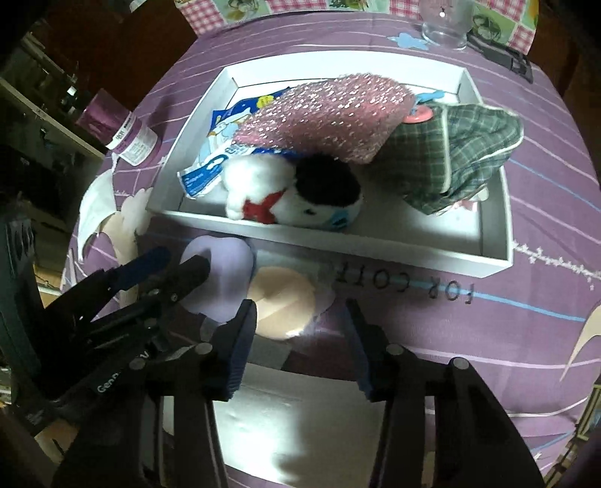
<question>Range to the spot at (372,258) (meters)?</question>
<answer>0.147 meters.</answer>
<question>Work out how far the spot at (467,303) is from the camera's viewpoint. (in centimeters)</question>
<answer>12.1 centimeters.</answer>
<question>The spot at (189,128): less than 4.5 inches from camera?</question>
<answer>No.</answer>
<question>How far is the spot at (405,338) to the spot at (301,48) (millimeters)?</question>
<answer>370 millimeters.</answer>
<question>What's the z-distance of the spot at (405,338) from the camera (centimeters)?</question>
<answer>12.8 centimeters.</answer>
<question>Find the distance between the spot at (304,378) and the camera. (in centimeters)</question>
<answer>11.4 centimeters.</answer>
